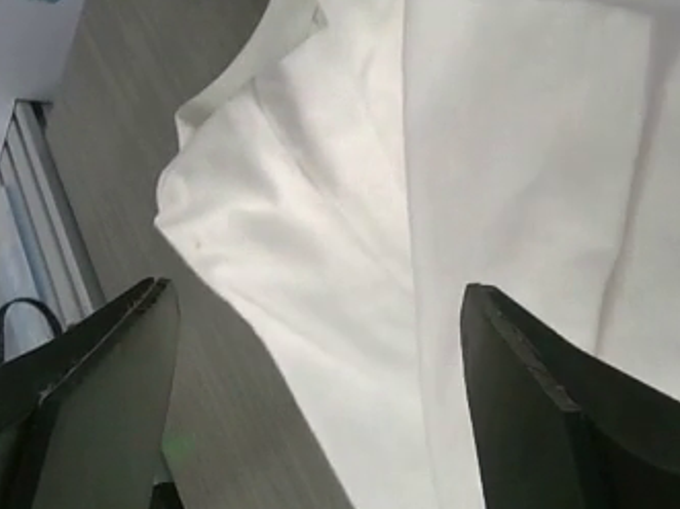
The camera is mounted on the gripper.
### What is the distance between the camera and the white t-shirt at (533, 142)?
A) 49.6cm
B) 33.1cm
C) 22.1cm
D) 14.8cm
C

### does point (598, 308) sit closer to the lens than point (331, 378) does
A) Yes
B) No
A

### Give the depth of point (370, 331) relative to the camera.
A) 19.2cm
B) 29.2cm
B

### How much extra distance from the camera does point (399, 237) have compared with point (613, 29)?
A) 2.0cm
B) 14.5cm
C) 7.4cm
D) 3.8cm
C

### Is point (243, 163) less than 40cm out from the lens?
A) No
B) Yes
B

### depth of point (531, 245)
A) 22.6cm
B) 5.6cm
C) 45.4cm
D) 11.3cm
A

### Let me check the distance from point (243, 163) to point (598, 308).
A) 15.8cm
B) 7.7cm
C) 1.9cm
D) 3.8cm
A

